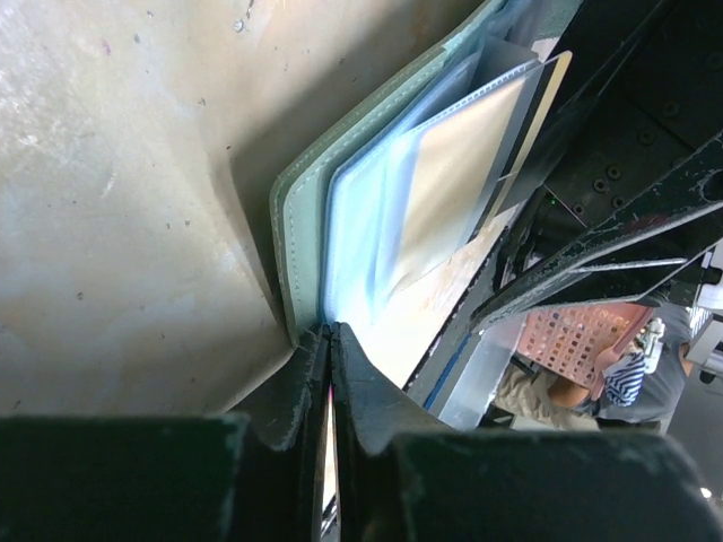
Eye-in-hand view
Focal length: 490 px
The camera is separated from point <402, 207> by 5.3 inches.
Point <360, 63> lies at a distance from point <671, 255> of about 5.1 inches.
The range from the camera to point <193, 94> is 3.1 inches.
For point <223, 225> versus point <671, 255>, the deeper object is point <671, 255>.
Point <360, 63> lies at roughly 4.7 inches from the camera.
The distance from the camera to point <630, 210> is 5.9 inches.
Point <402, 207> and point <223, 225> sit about 2.2 inches from each other.
